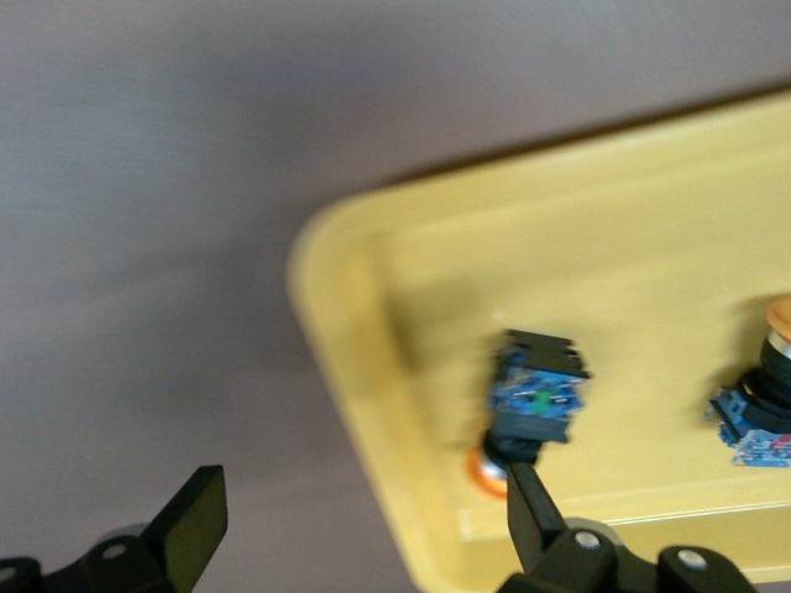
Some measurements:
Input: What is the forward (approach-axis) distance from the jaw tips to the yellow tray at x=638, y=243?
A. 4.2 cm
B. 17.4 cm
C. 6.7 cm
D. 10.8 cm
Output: A
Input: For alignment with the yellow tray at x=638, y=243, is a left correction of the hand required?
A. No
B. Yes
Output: A
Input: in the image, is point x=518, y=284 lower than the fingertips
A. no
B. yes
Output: A
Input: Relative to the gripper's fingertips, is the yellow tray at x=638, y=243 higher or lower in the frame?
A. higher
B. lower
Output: A
